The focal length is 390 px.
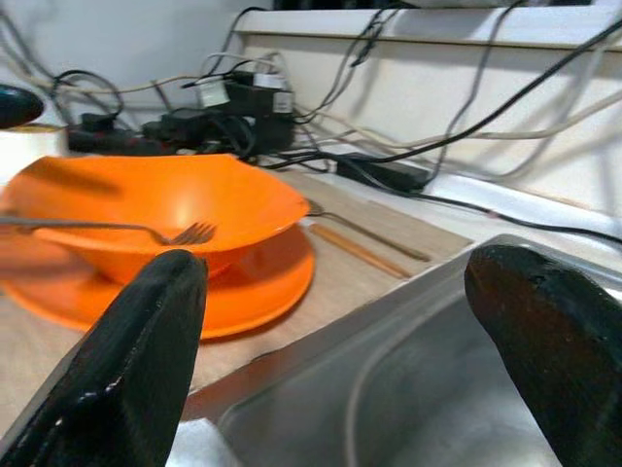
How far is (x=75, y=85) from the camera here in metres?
0.655

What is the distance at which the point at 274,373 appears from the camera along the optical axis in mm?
208

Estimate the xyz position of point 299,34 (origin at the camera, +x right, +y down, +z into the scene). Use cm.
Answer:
(-1.9, -34.9, 70.3)

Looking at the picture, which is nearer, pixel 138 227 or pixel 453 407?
pixel 138 227

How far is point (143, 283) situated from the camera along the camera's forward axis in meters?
0.075

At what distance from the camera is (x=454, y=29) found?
0.488 meters

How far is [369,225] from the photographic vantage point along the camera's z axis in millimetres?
434

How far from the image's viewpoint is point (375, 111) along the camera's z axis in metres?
0.630

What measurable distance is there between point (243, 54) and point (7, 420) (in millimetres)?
815

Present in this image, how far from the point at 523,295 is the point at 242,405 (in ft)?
0.481

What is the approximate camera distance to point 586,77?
415 mm

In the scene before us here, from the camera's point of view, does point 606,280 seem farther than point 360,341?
Yes

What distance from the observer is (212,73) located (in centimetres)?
76.6

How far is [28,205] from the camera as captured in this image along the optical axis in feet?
0.830

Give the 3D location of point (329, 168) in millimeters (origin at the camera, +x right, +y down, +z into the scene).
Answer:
(32, -95, 628)

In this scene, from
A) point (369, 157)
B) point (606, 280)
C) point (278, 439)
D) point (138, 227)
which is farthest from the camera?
point (369, 157)

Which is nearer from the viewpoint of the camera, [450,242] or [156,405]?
[156,405]

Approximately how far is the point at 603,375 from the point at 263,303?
212mm

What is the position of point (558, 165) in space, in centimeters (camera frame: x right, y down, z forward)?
(29.6, -7.4, 46.2)

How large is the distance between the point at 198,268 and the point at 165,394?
0.030m

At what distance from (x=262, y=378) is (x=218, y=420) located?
1.44 inches

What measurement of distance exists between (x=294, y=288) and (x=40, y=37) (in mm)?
632

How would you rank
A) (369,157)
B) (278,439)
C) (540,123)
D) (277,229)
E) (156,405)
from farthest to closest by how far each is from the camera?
(369,157), (540,123), (277,229), (278,439), (156,405)
